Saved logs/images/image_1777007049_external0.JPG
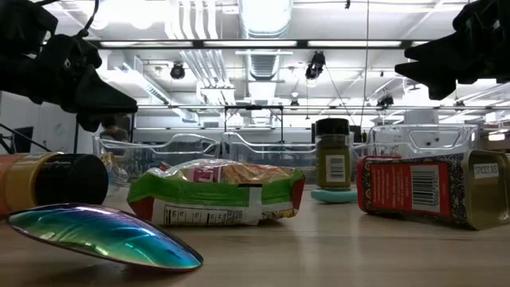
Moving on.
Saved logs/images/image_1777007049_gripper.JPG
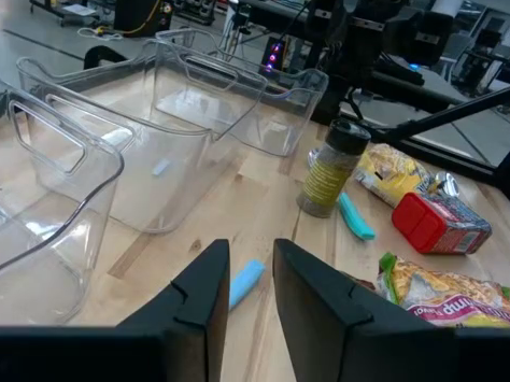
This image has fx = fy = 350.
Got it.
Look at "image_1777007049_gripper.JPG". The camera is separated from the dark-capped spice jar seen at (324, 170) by 377 millimeters.
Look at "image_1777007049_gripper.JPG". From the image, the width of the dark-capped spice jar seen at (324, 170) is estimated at 40 millimeters.
